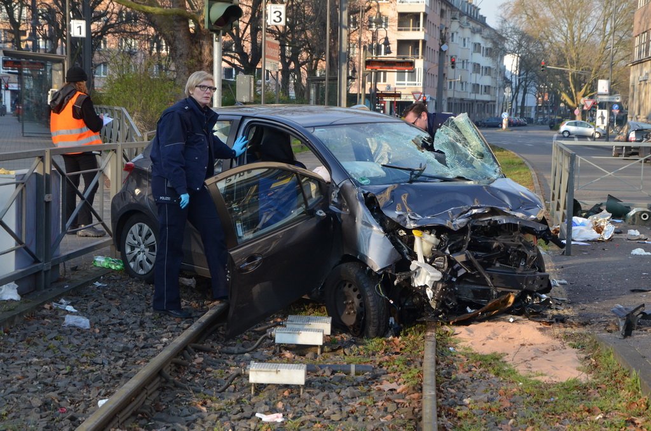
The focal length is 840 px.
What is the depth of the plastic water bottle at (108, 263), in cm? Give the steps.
Edge pixels: (92, 260), (123, 265)
Real size ≈ 33.2 cm
Size in the image = √((123 - 92)² + (265 - 260)²) = 31 px
Depth = focal length × real size / size in the image = 840 × 33.2 / 31 = 899.6 cm
